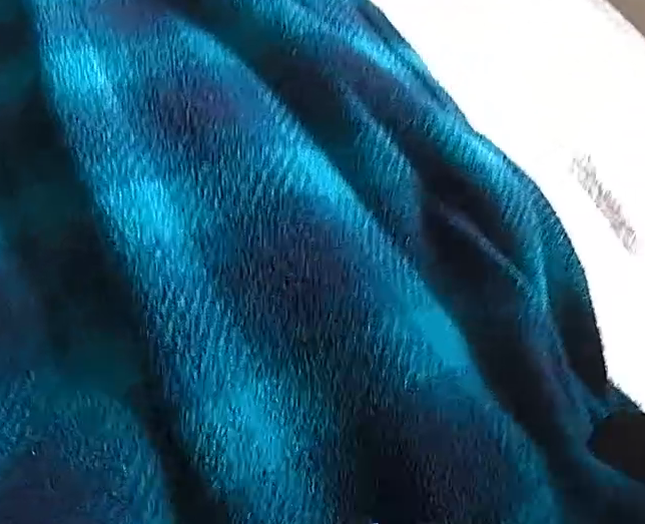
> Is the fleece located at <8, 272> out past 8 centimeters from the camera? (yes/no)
yes
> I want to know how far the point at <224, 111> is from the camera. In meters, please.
about 0.160 meters
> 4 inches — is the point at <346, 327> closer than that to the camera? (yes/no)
no
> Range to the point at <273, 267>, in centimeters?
about 13.7 centimeters
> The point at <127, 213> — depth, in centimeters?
about 13.9 centimeters
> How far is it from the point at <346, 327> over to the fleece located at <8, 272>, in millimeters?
about 85 millimeters
